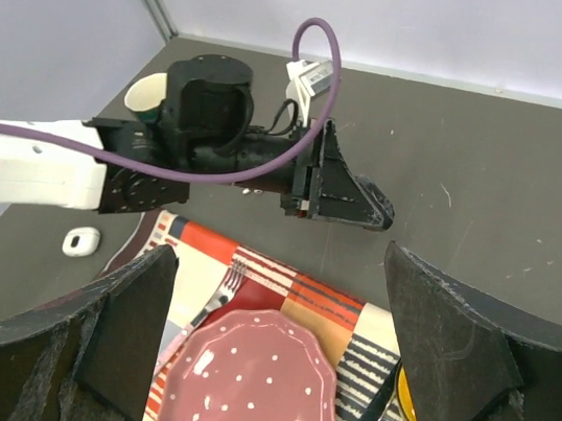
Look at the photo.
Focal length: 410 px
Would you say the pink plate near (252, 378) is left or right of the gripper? left
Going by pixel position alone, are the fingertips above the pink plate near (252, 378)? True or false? true
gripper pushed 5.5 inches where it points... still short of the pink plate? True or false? false
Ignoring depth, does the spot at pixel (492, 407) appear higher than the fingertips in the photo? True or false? false
